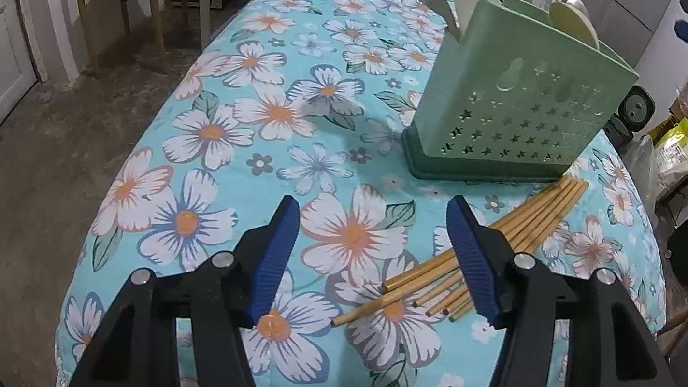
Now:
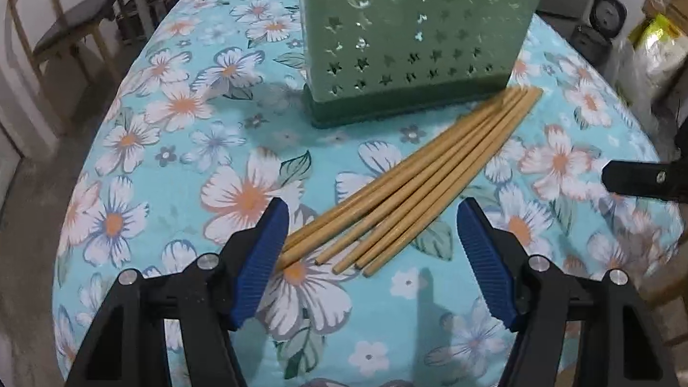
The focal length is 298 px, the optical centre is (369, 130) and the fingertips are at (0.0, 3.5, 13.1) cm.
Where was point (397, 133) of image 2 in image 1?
[483, 199]
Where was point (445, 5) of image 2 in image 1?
[554, 104]
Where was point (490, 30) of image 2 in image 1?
[573, 129]
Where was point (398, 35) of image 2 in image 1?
[514, 118]
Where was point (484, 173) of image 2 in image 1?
[542, 248]
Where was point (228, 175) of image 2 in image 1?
[332, 204]
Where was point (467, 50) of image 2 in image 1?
[552, 141]
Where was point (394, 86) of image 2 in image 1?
[490, 157]
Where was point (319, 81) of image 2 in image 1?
[438, 139]
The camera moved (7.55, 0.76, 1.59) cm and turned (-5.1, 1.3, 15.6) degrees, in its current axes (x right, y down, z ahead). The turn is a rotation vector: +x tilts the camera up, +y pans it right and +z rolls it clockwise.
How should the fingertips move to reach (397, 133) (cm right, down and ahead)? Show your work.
Same point in image 1: (483, 199)
Lens distortion: too large to triangulate
Depth by eye: about 21.3 cm
Right of the camera = (x - centre x) * depth / focal length = (397 - 369) * 21.3 / 298 = 2.0 cm
Down from the camera = (y - centre y) * depth / focal length = (133 - 130) * 21.3 / 298 = 0.2 cm
Offset = (right, down, depth) - fingertips = (2.0, 0.2, 21.3) - (0.0, 3.5, 13.1) = (2.0, -3.3, 8.2) cm
Between the fingers? no
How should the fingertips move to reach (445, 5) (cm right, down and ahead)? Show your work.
Same point in image 1: (554, 104)
Lens distortion: too large to triangulate
Depth by eye: about 17.7 cm
Right of the camera: about 4.9 cm
Down from the camera: about -8.1 cm
Offset = (right, down, depth) - fingertips = (4.9, -8.1, 17.7) - (0.0, 3.5, 13.1) = (4.9, -11.6, 4.6) cm
Between the fingers? no
